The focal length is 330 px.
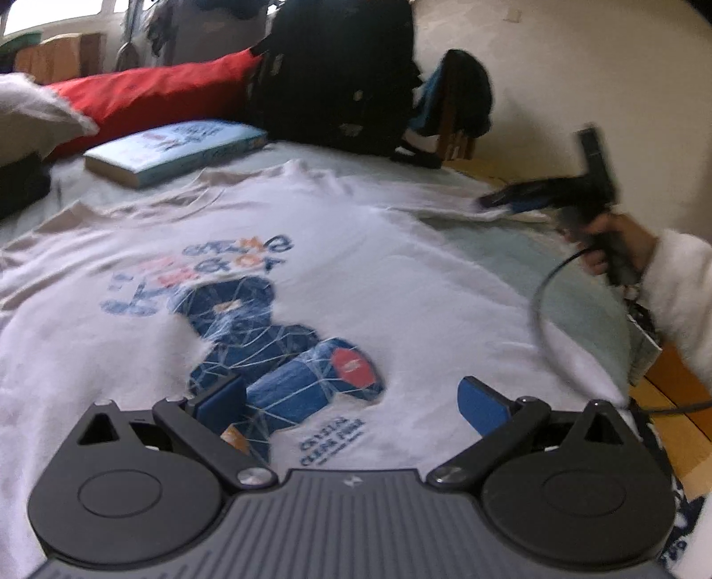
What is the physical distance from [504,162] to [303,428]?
1.662 meters

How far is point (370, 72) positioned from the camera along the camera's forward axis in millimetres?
546

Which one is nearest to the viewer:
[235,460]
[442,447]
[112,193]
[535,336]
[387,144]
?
[235,460]

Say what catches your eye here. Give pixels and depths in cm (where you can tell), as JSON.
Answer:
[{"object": "red pillow", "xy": [150, 95], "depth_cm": 48.1}, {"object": "pale green bedspread", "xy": [525, 258], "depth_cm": 37.5}, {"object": "black cable", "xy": [549, 278]}, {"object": "light blue book", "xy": [178, 149], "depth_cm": 37.9}, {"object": "white T-shirt", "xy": [399, 284], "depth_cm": 24.4}, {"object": "grey pillow", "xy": [30, 121]}]

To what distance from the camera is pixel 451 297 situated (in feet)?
0.805

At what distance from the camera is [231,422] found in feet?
0.388

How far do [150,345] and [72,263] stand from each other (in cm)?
12.3

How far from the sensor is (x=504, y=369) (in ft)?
0.652

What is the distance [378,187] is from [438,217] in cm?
10.0

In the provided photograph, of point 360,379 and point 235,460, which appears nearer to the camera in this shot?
point 235,460

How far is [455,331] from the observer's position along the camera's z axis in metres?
0.218

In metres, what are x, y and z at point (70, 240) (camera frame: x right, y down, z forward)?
(-0.247, -0.052, 0.208)

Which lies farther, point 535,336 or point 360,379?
point 535,336

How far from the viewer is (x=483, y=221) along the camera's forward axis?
1.410ft

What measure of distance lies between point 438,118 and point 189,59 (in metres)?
1.255

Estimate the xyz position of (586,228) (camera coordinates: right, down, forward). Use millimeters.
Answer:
(260, -80, 297)

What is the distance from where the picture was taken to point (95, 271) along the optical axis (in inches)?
7.25

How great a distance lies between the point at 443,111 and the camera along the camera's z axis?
111.6cm
